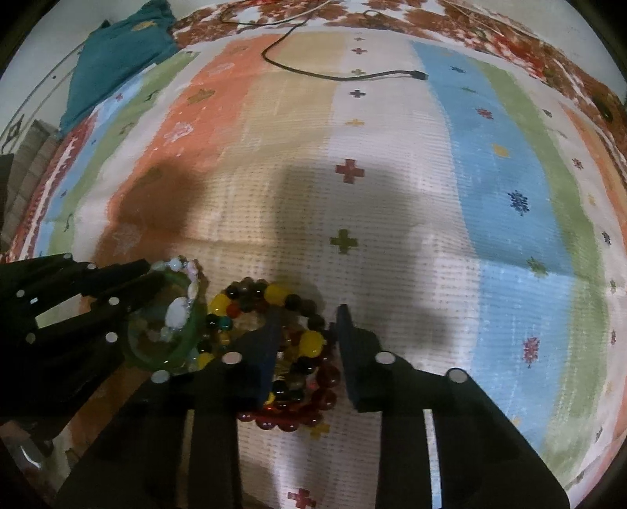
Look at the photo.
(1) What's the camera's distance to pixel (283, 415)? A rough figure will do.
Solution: 11 cm
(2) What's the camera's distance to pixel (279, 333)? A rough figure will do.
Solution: 10 cm
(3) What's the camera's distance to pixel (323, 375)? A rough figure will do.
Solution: 12 cm
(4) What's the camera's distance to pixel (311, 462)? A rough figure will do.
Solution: 10 cm
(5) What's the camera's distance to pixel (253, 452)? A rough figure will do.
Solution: 11 cm
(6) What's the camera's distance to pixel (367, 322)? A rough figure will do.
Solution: 13 cm
